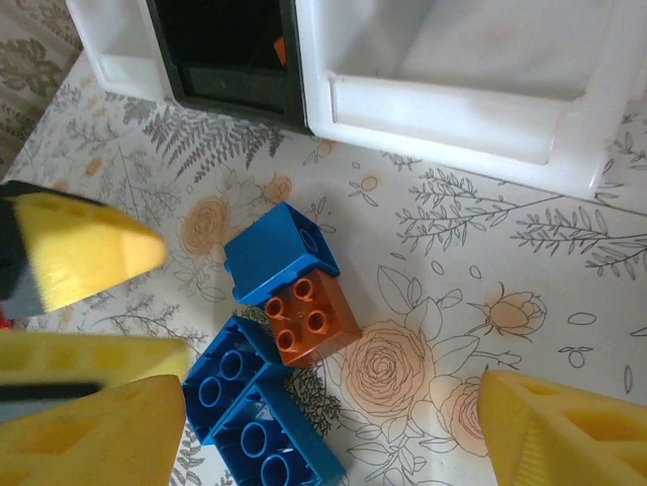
- Which side edge of the image, right or left, would the white bin @ <567, 76> reach if pushed sideways along the longest route out?
- left
- To get rid of the part of the white bin @ <567, 76> with a single half-width crop, which side should I cut away, left or right?
- right
